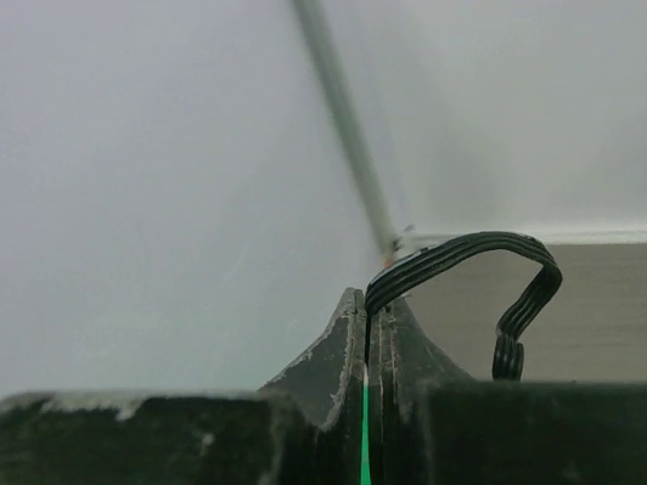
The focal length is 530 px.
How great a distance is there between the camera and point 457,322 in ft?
2.466

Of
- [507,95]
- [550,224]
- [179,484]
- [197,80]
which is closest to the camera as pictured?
[179,484]

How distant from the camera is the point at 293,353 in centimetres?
64.8

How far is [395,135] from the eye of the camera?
2.680 ft

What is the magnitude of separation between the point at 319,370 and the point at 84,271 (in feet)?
1.106

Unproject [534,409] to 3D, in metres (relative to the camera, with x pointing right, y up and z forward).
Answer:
(0.013, -0.011, 0.032)

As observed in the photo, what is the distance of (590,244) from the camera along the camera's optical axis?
759 millimetres

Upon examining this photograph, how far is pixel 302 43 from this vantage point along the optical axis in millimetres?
657

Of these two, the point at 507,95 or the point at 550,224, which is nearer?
the point at 507,95

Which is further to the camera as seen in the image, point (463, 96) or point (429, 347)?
point (463, 96)

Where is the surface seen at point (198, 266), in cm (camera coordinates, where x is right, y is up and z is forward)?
(-11.0, -2.2, 48.8)

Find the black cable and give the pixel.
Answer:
(477,246)

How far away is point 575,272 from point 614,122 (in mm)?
221

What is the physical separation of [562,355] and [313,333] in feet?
1.082

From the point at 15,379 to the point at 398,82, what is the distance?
0.588 meters

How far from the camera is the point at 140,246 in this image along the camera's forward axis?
0.428m

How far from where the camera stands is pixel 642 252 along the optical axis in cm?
71.9

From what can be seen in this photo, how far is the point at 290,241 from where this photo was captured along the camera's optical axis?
636 mm
